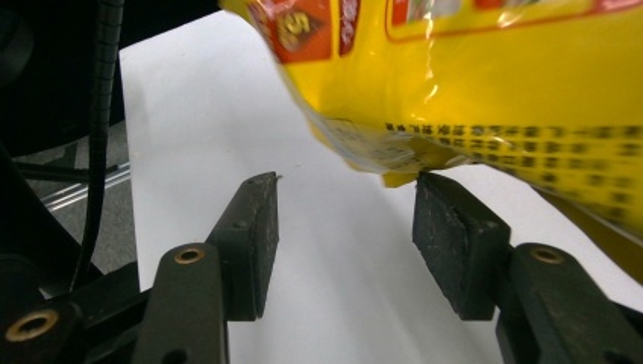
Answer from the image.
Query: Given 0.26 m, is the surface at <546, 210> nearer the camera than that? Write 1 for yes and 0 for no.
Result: 1
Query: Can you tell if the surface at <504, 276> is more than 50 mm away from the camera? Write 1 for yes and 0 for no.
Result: 1
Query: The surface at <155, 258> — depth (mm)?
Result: 188
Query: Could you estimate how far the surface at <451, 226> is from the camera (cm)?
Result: 7.9
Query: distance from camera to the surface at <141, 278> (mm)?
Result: 182
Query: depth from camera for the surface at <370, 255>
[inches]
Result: 6.6
